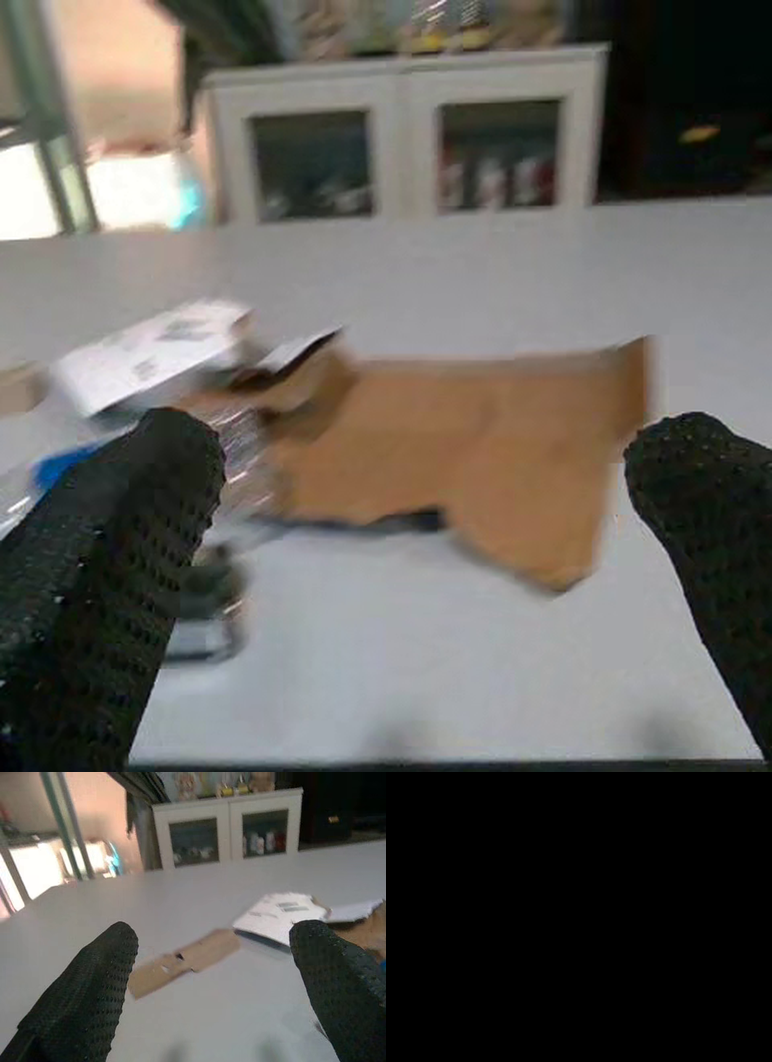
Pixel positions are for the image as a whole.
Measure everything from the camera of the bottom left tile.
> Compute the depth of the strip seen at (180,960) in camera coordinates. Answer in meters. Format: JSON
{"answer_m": 0.319}
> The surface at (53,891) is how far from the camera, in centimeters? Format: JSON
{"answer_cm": 68.0}
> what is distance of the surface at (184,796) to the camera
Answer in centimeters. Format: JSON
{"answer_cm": 122.5}
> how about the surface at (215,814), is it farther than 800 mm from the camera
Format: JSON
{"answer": true}
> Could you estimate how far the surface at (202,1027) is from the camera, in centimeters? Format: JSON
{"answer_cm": 23.0}
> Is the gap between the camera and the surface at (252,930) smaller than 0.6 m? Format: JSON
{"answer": true}
